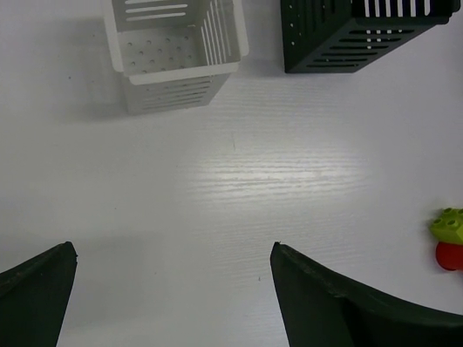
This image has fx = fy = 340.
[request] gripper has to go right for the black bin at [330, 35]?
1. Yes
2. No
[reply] 1
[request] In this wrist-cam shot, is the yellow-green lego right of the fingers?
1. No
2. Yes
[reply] 2
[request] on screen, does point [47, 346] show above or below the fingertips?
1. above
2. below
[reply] 2
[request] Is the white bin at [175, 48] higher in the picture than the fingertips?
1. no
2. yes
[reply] 2
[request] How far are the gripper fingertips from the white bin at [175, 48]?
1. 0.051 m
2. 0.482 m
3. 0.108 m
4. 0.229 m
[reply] 4
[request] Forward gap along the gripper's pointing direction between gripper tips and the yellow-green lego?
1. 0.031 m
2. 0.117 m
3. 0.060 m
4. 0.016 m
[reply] 2
